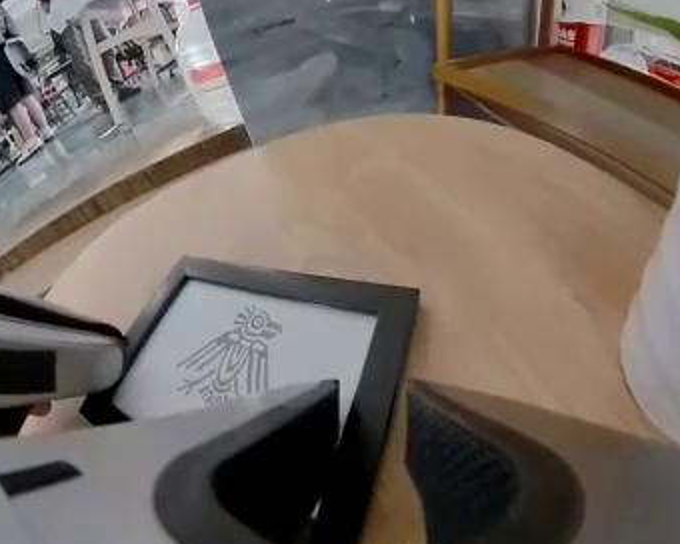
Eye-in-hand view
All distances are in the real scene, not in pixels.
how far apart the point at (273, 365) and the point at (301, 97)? 35.9 cm
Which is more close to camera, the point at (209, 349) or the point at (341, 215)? the point at (209, 349)
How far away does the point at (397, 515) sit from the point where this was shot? 9.7 cm
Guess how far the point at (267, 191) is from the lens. 25.3 cm
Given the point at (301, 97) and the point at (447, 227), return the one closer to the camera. the point at (447, 227)
